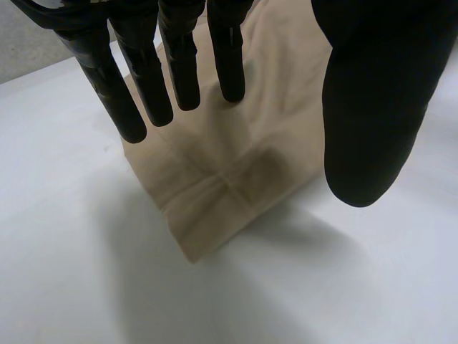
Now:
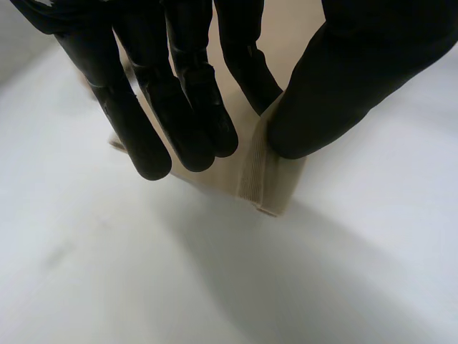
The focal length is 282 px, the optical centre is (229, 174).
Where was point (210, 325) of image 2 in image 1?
out of view
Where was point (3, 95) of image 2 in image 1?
out of view
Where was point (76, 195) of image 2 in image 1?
out of view
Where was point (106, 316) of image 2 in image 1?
out of view
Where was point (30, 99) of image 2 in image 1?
out of view
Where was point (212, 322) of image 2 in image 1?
out of view
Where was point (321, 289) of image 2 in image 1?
out of view
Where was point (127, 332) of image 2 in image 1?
out of view
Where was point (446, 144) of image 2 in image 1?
out of view
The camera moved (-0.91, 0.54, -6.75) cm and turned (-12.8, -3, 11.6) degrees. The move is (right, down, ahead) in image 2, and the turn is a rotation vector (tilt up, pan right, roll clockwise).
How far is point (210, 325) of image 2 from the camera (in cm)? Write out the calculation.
Same point in image 1: out of view, so can't triangulate
Depth by eye ≈ 18.4 cm
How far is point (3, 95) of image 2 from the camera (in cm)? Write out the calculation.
Same point in image 1: out of view, so can't triangulate
Depth by eye ≈ 57.2 cm
